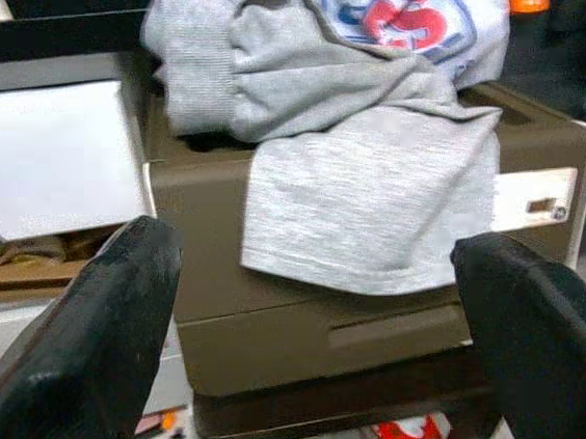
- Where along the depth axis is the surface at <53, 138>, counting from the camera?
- approx. 0.393 m
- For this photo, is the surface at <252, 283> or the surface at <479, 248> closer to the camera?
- the surface at <479, 248>
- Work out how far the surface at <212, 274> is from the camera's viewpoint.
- approx. 0.307 m
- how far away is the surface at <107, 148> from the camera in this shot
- approx. 0.412 m
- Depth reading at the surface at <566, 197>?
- approx. 0.382 m
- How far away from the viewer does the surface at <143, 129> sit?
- approx. 0.432 m
